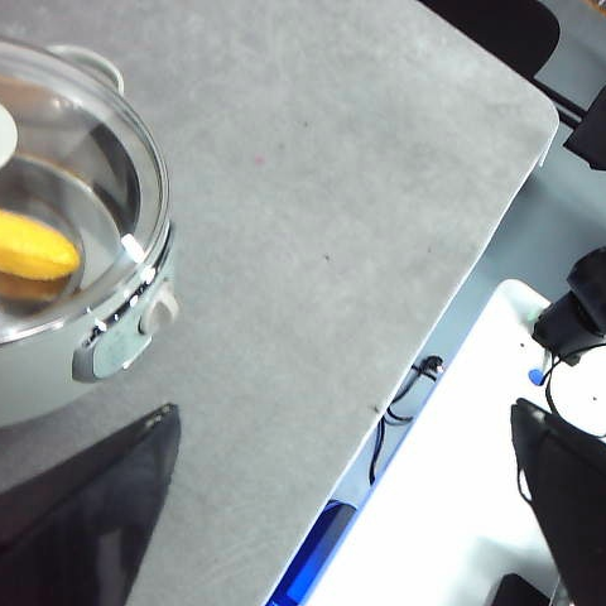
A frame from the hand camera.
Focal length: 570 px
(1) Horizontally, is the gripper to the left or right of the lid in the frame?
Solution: Right
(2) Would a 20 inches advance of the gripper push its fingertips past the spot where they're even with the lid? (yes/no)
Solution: Yes
